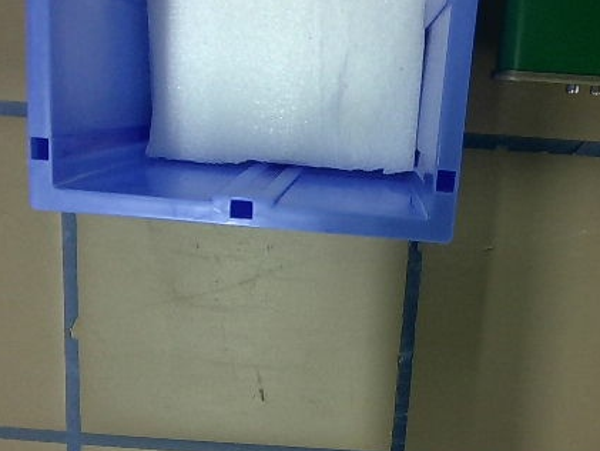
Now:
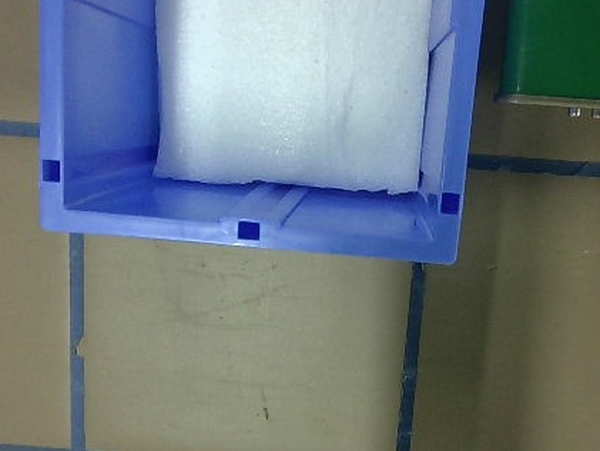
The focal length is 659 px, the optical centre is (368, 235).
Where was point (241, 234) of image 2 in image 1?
[234, 213]
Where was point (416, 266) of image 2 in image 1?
[412, 246]
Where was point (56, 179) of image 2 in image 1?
[44, 157]
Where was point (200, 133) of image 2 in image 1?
[192, 112]
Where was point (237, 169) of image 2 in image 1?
[230, 148]
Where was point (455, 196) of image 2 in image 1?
[451, 173]
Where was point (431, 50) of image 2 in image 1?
[426, 26]
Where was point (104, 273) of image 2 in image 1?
[97, 254]
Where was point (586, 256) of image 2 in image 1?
[584, 236]
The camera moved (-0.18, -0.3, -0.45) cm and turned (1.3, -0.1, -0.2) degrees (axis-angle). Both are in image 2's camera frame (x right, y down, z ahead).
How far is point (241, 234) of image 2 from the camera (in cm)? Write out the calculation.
Same point in image 1: (234, 213)
Lens distortion: small
Corrected for the turn = (234, 213) rotated by (-1.3, 0.1, 0.2) degrees = (235, 228)
Shift in x = 235 - 241 = -6 px, too small to triangulate
Estimated depth ≈ 31.6 cm
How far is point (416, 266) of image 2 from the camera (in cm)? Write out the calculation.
Same point in image 1: (412, 246)
Lens distortion: small
Corrected for the turn = (412, 246) rotated by (-1.3, 0.1, 0.2) degrees = (413, 261)
Shift in y = 261 - 266 = -5 px, too small to triangulate
Estimated depth ≈ 45.9 cm
